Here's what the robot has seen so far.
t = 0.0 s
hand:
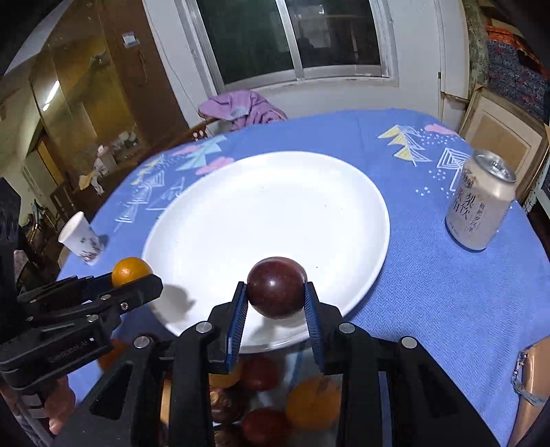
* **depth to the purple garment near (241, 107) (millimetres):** 872
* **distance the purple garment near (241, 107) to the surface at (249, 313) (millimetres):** 983
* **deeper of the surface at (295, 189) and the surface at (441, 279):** surface at (295, 189)
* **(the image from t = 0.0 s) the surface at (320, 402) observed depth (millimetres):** 95
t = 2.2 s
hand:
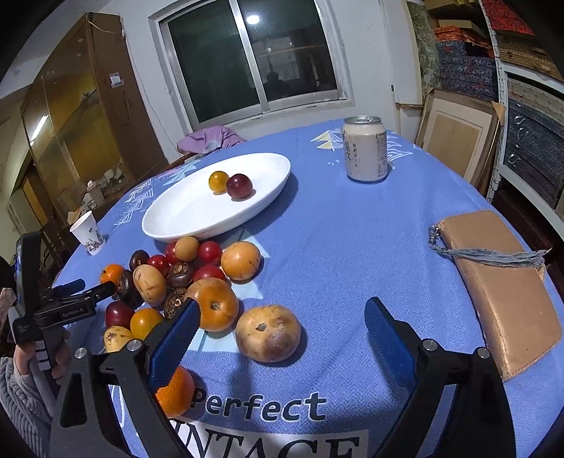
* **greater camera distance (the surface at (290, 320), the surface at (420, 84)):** surface at (420, 84)
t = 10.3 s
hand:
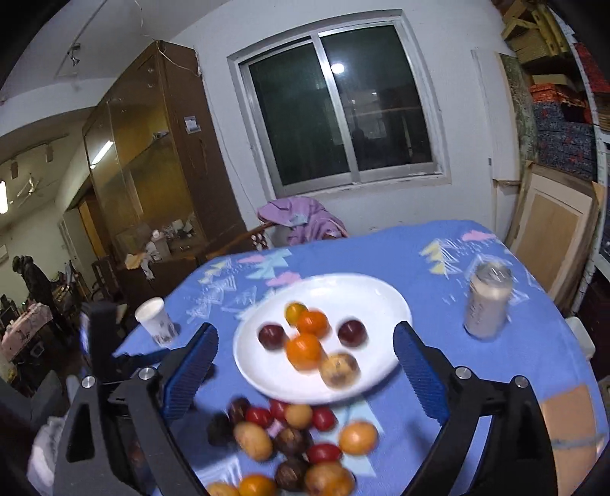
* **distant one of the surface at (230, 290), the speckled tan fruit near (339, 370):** surface at (230, 290)
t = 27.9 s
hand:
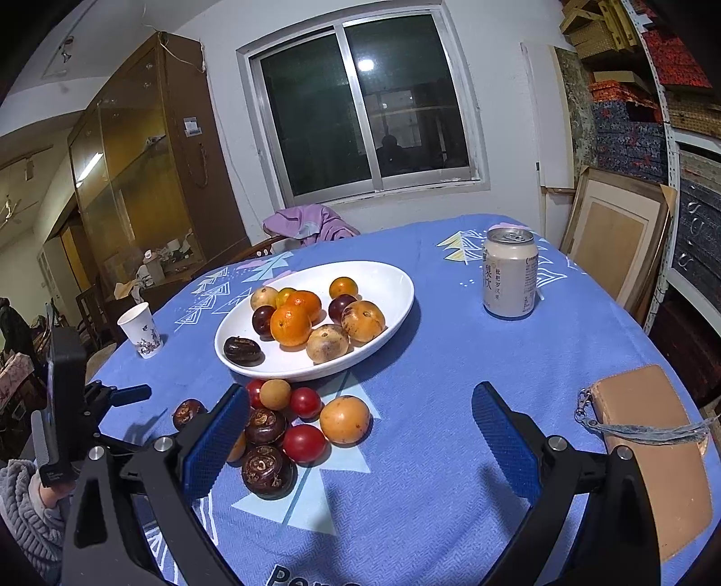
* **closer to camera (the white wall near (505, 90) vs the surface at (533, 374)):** surface at (533, 374)
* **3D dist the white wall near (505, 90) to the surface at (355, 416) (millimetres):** 1526
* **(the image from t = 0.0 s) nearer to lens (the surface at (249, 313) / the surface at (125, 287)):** surface at (125, 287)
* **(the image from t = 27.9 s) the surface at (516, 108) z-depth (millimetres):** 947
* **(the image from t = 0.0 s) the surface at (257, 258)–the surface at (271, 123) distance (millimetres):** 367
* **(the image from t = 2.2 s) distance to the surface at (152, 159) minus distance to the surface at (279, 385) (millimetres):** 1106
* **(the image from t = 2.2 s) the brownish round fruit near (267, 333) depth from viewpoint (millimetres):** 128
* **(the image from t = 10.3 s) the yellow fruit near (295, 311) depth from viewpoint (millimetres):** 357
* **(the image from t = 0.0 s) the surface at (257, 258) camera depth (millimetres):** 204
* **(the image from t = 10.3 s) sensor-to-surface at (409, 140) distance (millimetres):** 1205
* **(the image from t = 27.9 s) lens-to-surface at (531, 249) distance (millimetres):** 242
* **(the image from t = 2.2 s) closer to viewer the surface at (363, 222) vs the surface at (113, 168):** surface at (363, 222)
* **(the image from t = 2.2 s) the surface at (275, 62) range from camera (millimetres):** 1084
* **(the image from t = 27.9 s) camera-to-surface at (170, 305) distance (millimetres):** 582
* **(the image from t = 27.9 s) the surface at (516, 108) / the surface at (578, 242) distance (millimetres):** 733
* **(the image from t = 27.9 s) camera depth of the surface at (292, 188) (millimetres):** 1523
